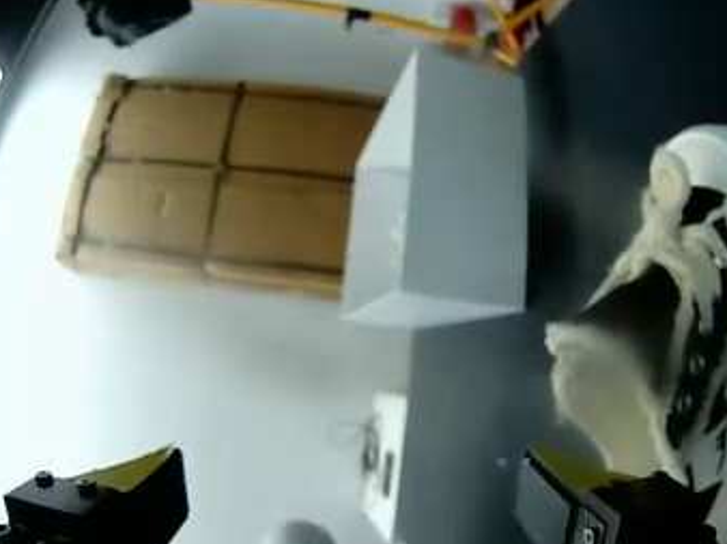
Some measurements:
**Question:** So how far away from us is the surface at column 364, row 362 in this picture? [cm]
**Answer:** 164.0 cm

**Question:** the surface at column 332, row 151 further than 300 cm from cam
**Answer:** No

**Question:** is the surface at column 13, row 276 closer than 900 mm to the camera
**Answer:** No

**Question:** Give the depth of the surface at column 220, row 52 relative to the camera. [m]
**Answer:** 1.807 m

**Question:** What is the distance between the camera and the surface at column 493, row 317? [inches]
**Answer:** 20.8 in

